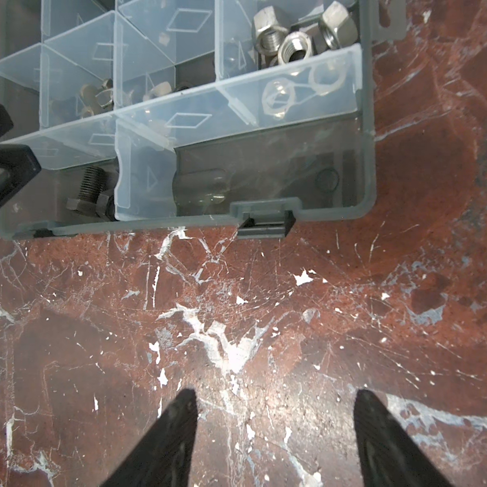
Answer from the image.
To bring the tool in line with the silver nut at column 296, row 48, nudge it right.
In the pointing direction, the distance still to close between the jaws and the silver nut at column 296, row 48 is 15.1 cm.
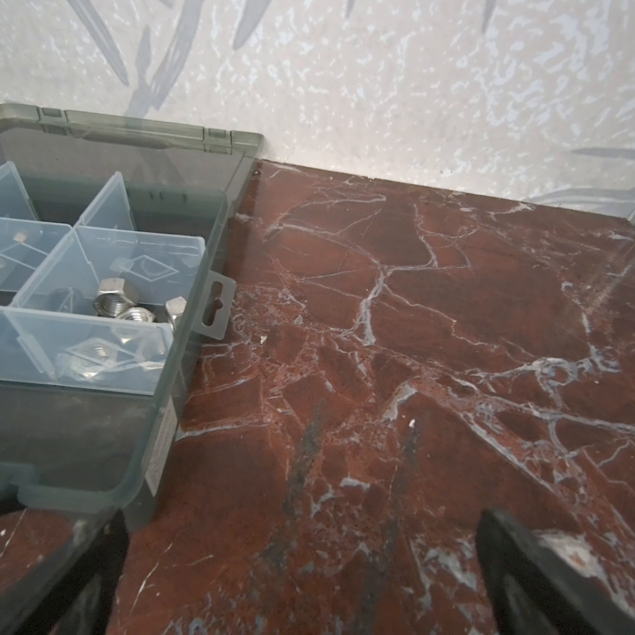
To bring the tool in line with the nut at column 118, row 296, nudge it left.
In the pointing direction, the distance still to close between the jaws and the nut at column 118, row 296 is 14.0 cm.
